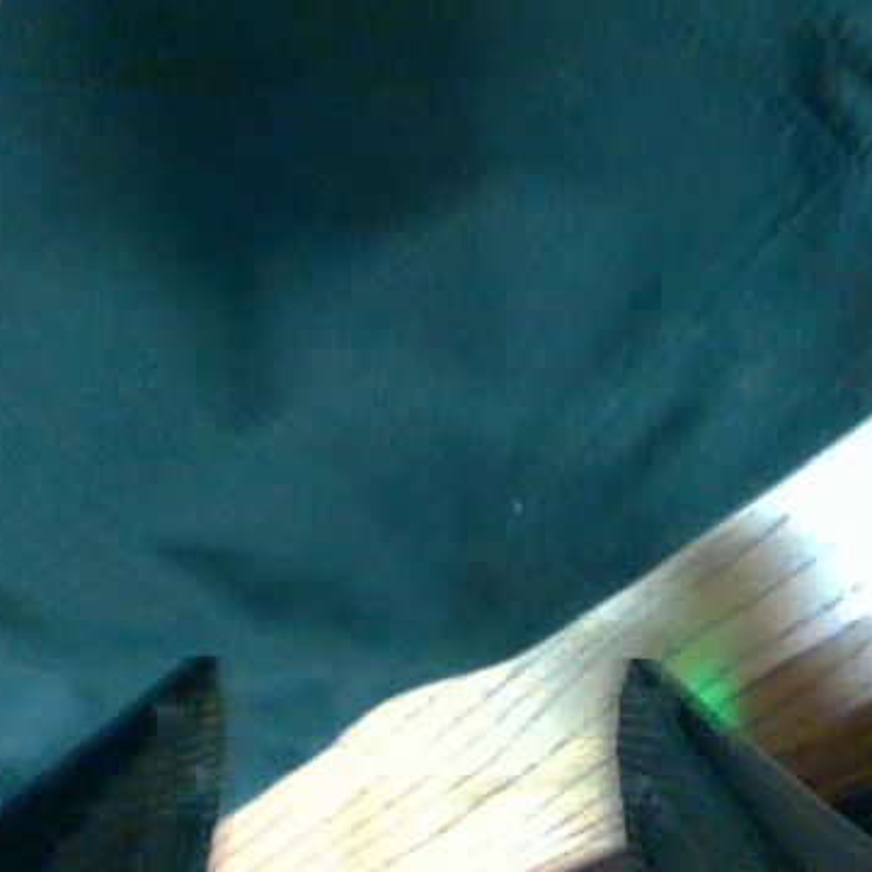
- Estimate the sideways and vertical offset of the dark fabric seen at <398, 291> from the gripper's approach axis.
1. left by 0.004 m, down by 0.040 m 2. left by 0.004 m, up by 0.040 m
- 2.
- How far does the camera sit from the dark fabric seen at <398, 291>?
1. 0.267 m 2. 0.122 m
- 2.
